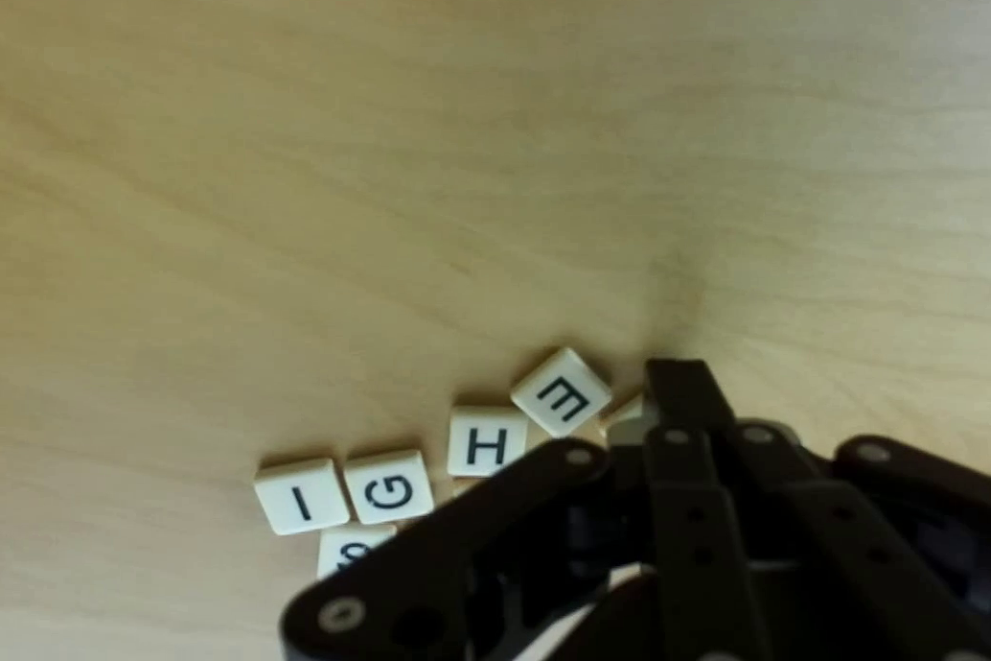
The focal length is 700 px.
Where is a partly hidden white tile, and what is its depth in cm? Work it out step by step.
Position in the image: (347, 542)
Edges: (318, 557), (383, 524)
Size in pixels = √((383 - 318)² + (557 - 524)²) = 73 px
Physical size ≈ 1.8 cm
Distance from the camera = focal length · physical size / size in pixels = 700 · 1.8 / 73 = 17.3 cm
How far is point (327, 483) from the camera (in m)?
0.171
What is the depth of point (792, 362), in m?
0.179
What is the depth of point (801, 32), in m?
0.141
